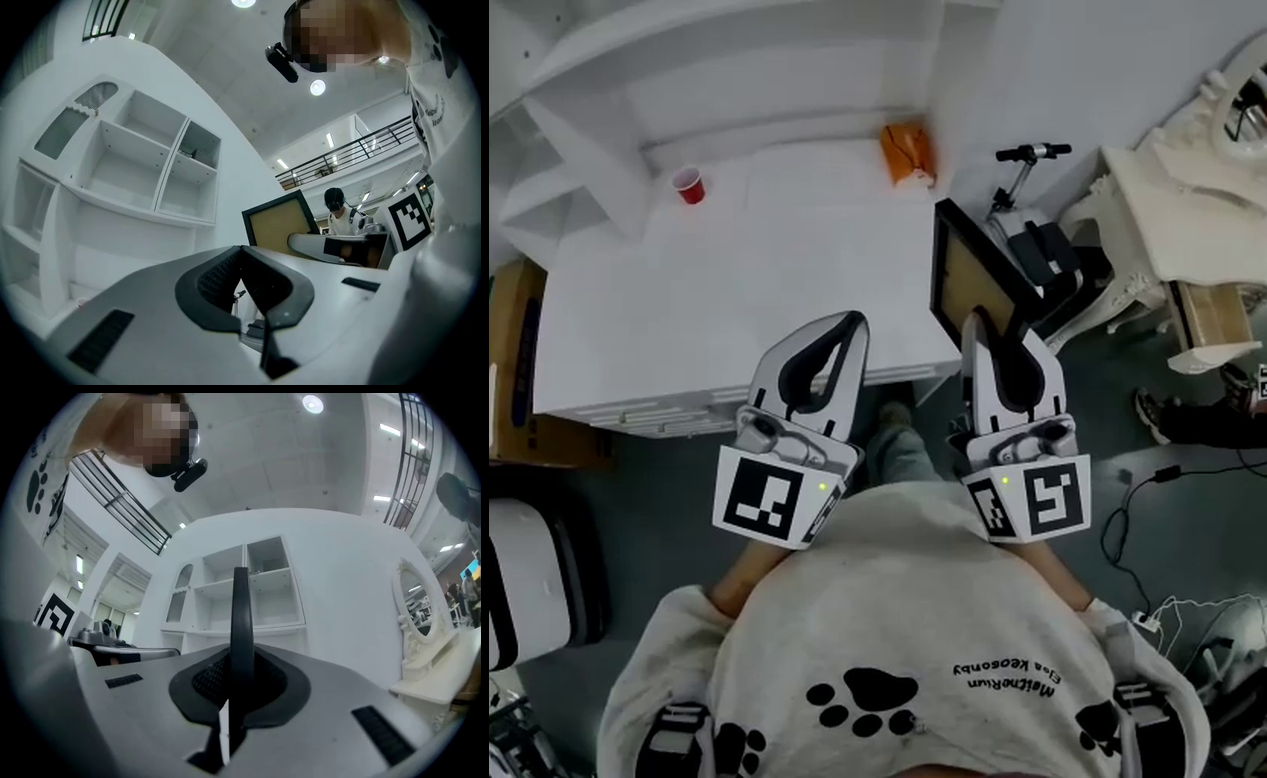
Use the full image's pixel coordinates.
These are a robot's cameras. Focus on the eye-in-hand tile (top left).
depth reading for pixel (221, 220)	94.2 cm
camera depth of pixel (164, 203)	63.8 cm
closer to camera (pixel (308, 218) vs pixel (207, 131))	pixel (308, 218)
